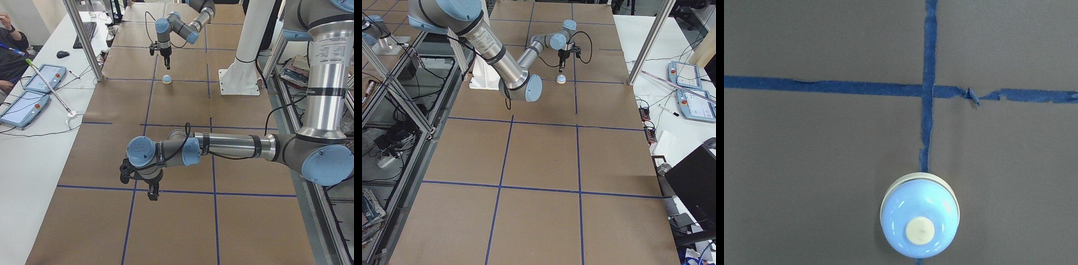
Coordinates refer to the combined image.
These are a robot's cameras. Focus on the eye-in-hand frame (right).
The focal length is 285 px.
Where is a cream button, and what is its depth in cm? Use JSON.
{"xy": [920, 230], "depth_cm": 19.8}
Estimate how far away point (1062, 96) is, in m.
0.23
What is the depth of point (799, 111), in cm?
23.4
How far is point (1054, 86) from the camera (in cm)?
23.3
